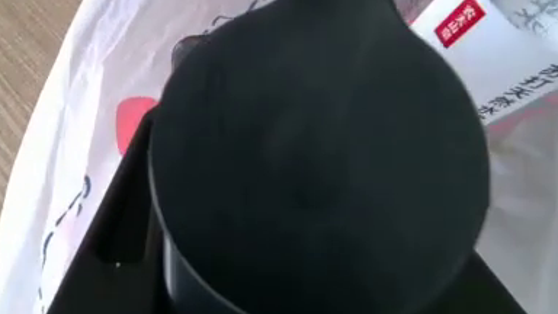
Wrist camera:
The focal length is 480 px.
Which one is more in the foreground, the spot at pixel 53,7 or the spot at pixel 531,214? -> The closer one is the spot at pixel 53,7.
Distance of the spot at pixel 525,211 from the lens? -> Maybe 28.1 centimeters.
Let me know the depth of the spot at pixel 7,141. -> It's about 22.1 centimeters away.
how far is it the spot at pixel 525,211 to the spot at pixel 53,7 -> Around 28.4 centimeters.
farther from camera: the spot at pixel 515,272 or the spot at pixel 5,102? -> The spot at pixel 515,272 is farther.
